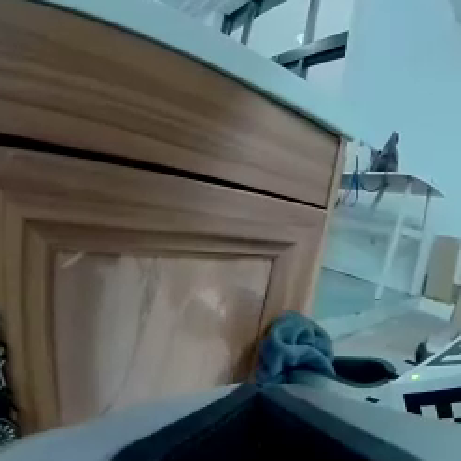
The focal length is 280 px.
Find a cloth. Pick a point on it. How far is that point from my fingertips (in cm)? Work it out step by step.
Where the fingertips would meet: pixel (274, 374), depth ≈ 11.0 cm
Cloth: pixel (295, 340), depth ≈ 24.2 cm
Ahead = object depth - fingertip depth = 24.2 - 11.0 = 13.2 cm
Right of the fingertips ≈ 2.9 cm
Down from the fingertips ≈ 3.2 cm
Total distance = √(ahead² + right² + down²) = √(13.2² + 2.9² + 3.2²) = 13.9 cm
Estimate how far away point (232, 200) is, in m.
0.20
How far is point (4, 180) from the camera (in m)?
0.11
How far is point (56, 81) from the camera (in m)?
0.12
